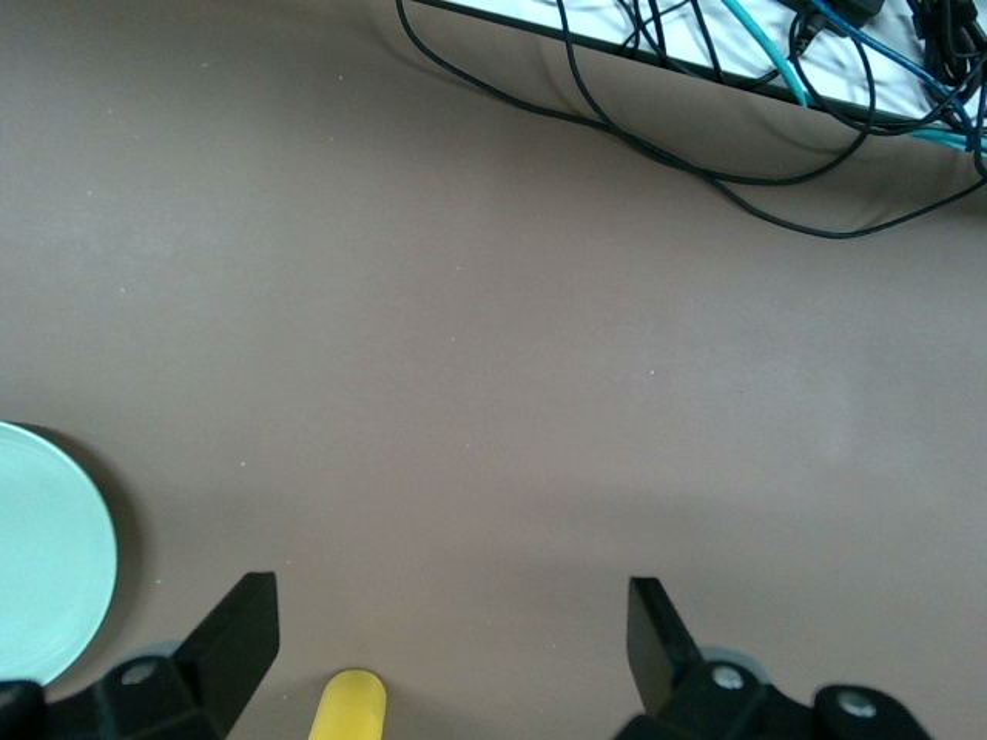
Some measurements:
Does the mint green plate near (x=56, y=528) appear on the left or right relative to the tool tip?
left

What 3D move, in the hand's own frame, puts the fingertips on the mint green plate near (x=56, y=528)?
0.296 m to the left / 0.078 m down / 0.246 m forward

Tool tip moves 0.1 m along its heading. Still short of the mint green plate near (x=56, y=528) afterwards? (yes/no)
yes

